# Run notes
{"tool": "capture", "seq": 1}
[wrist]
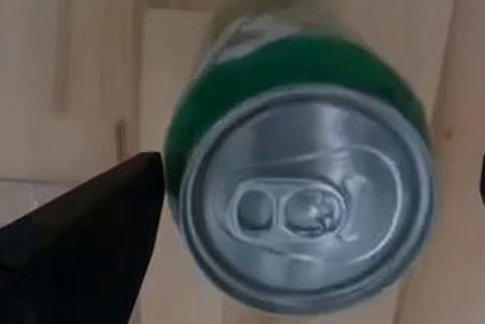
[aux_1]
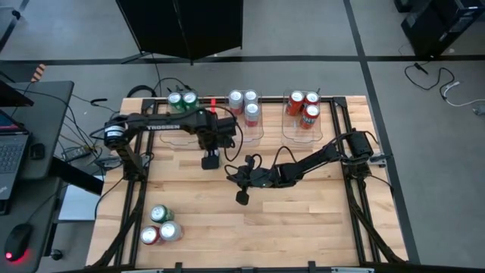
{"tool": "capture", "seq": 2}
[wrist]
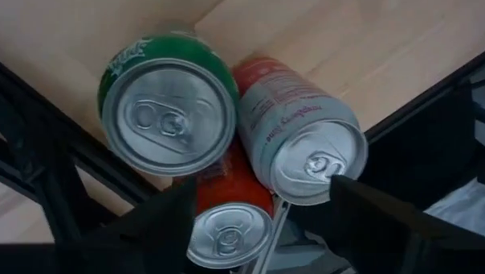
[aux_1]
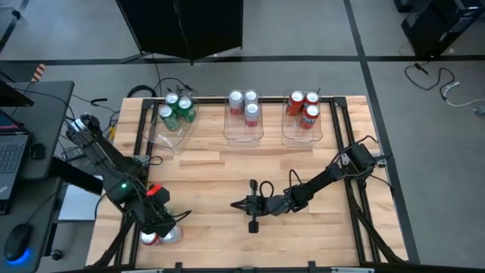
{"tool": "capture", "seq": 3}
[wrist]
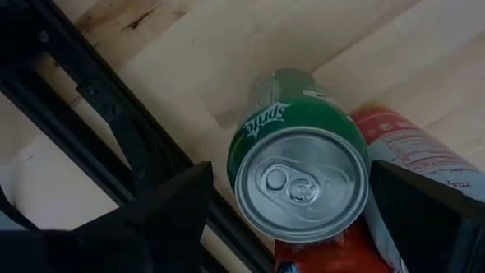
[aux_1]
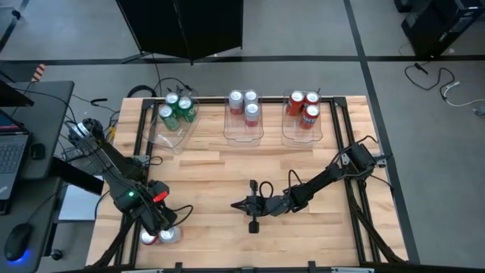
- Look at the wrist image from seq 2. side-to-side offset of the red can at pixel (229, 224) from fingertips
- left: 1.5 centimeters
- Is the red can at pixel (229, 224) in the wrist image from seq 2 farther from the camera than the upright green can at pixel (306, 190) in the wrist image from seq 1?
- yes
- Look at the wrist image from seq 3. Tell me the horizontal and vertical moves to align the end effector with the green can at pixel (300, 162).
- right: 0.4 centimeters, up: 0.5 centimeters
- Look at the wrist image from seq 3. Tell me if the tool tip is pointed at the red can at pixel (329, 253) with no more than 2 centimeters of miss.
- no
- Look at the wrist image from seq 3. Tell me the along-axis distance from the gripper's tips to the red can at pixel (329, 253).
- 1.1 centimeters
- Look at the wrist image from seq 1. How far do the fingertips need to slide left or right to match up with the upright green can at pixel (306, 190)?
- left: 0.3 centimeters
